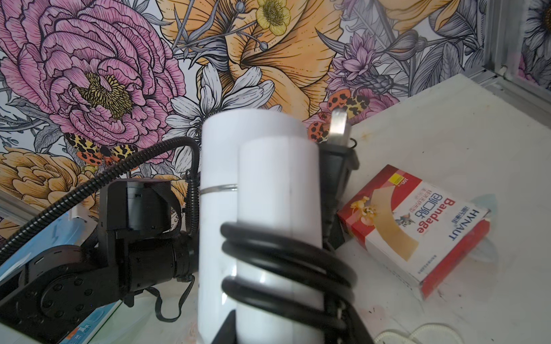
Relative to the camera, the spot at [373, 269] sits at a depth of 11.1 inches.
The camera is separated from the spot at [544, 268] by 7.9 inches.
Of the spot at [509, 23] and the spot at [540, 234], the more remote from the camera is the spot at [509, 23].
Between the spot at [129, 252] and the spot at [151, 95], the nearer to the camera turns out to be the spot at [129, 252].
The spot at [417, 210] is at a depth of 10.2 inches.
